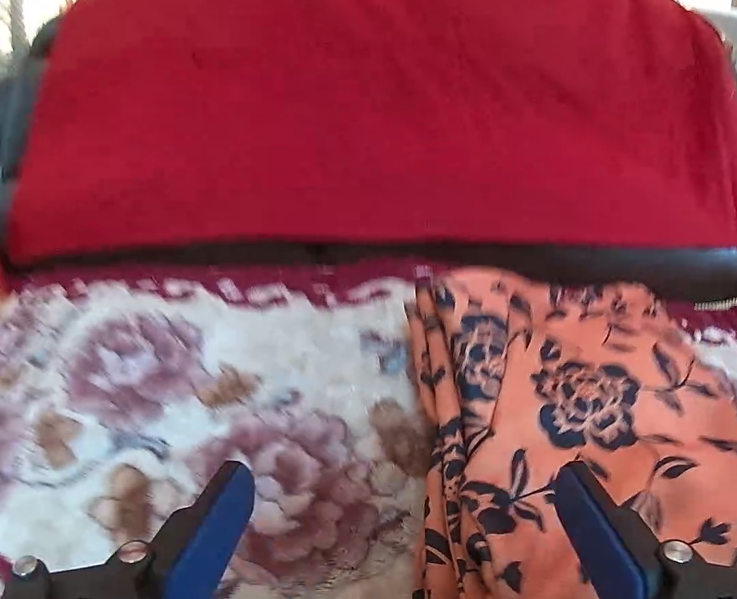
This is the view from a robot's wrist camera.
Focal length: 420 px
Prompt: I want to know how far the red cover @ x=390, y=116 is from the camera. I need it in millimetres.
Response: 476mm

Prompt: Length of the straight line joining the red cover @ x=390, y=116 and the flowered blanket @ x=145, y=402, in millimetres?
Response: 406mm

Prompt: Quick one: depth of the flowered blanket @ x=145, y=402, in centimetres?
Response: 29.2cm

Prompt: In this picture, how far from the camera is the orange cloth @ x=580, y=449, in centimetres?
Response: 18.4cm

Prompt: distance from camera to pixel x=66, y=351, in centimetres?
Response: 31.6cm

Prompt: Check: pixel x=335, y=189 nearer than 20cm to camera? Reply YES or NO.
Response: NO

